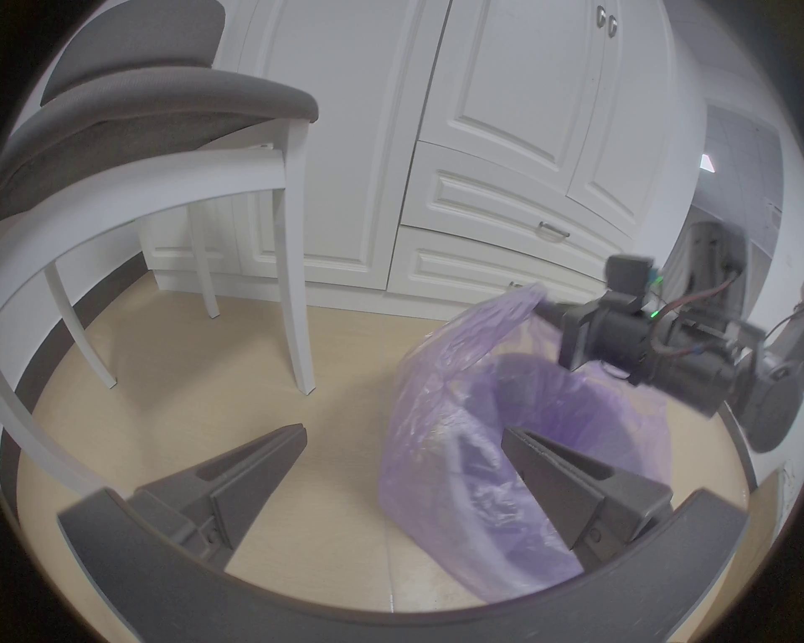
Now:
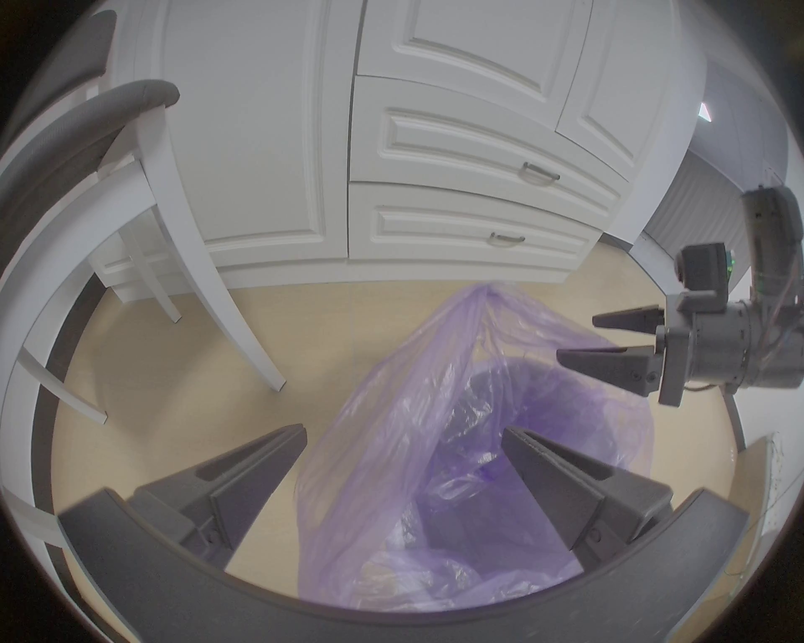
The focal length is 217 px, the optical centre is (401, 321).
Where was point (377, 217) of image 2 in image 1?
[416, 258]
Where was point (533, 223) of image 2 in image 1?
[546, 275]
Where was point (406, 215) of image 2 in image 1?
[440, 259]
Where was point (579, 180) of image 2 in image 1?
[586, 238]
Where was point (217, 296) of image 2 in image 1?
[296, 280]
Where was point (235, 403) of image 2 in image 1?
[260, 399]
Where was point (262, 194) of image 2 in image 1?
[325, 221]
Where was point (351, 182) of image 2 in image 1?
[400, 225]
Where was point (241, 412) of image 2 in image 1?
[265, 407]
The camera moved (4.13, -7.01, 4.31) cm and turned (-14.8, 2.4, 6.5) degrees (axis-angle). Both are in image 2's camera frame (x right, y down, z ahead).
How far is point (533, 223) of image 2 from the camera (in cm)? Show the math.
In image 1: (546, 275)
Lens distortion: too large to triangulate
Estimated depth ≈ 48.3 cm
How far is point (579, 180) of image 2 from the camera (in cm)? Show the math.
In image 1: (586, 238)
Lens distortion: too large to triangulate
Estimated depth ≈ 37.9 cm
